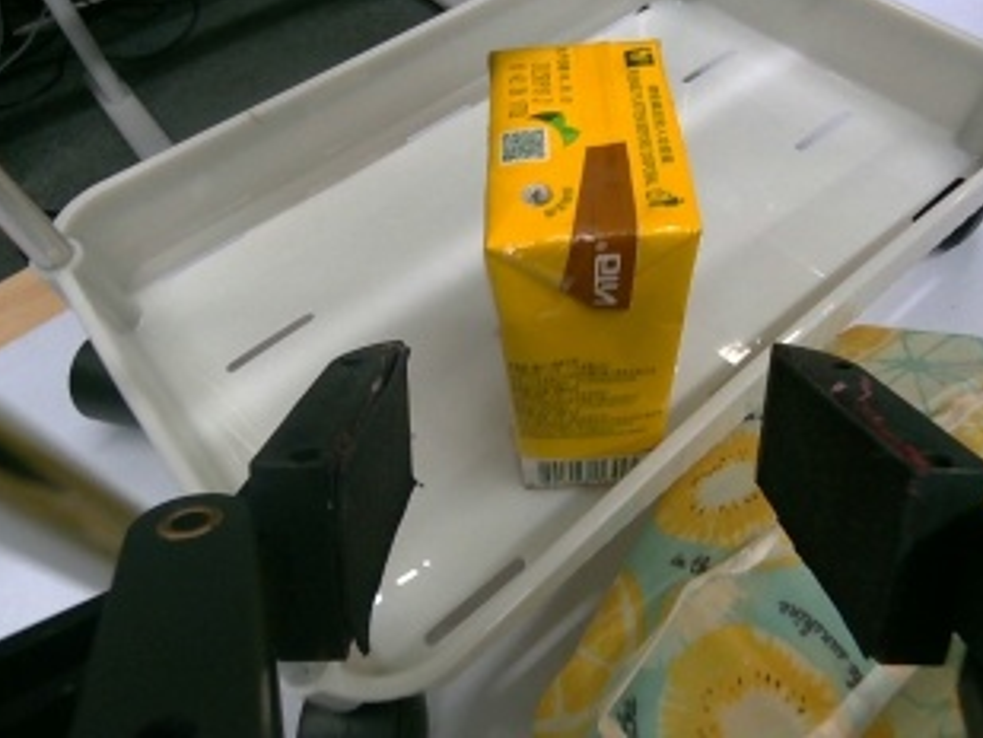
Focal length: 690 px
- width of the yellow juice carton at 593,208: 3.9 centimeters.
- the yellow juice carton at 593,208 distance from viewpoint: 12.9 centimeters.
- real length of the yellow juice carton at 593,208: 11.6 centimeters.
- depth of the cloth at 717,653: 17.2 centimeters.
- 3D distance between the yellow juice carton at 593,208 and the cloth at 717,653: 11.6 centimeters.
